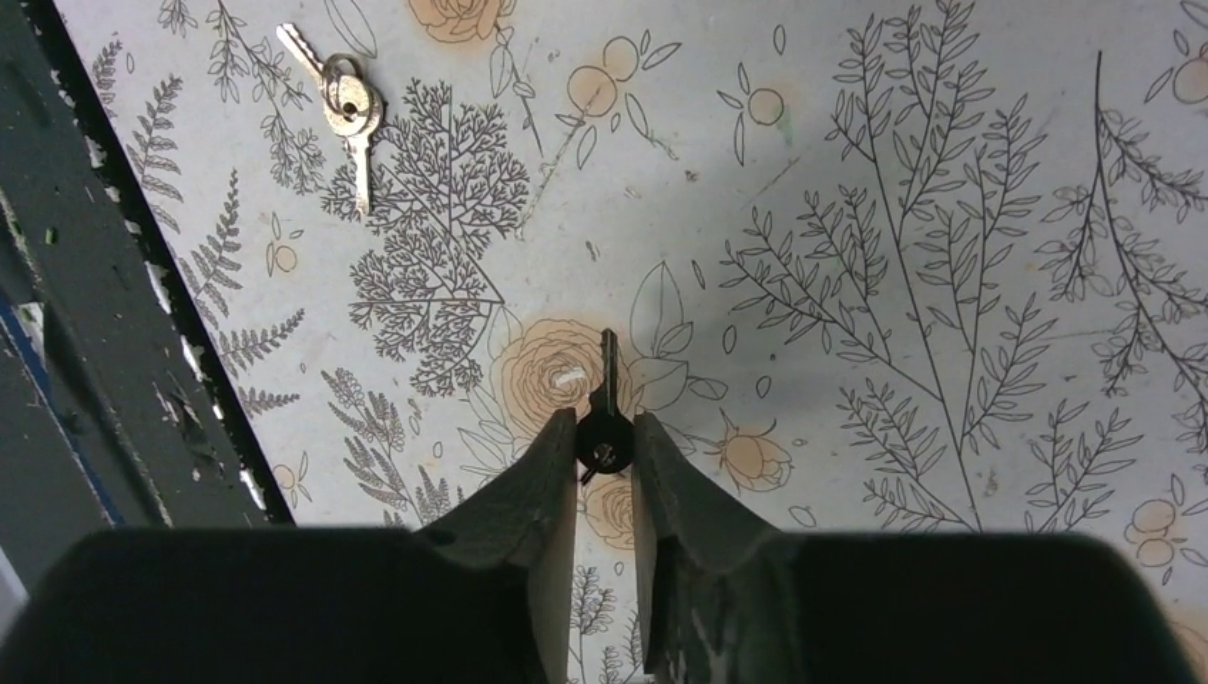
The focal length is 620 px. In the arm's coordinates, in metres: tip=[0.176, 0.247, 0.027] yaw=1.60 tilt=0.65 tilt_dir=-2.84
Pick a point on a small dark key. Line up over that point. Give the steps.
Small dark key: at (606, 385)
Going straight down, the gripper lands at: (613, 412)
Offset right in the picture ≈ -0.004 m
Offset up in the picture ≈ 0.004 m
Picture right, in the arm's axes = (cos(yaw), sin(yaw)) = (cos(1.60), sin(1.60)) = (-0.029, 1.000)
Picture up, in the arm's axes = (-sin(yaw), cos(yaw)) = (-1.000, -0.029)
Move = offset right × picture right + offset up × picture up = -0.004 × (-0.029, 1.000) + 0.004 × (-1.000, -0.029) = (-0.004, -0.004) m
Goal = tip + move = (0.176, 0.247) + (-0.004, -0.004) = (0.172, 0.243) m
Length of the move = √((-0.004)² + (-0.004)²) = 0.006 m
Lined up before moving (within 0.02 m)? 0.006 < 0.02, so yes
